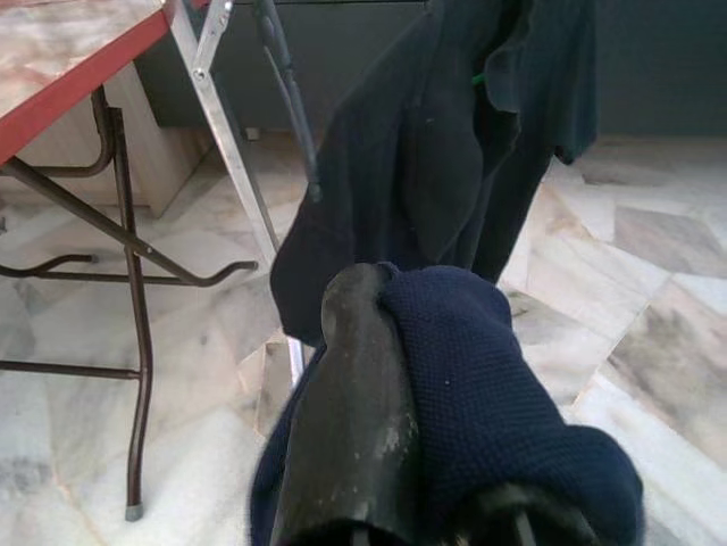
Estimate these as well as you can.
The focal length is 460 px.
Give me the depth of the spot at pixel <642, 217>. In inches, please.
50.4
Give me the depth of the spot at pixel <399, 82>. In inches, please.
11.1
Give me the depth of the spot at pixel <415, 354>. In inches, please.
2.7
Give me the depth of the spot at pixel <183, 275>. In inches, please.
33.9
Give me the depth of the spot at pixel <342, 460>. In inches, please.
2.8
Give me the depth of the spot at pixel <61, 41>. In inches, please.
14.4
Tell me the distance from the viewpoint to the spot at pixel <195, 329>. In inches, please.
41.6
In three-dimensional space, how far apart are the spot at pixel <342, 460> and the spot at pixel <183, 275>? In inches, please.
33.8
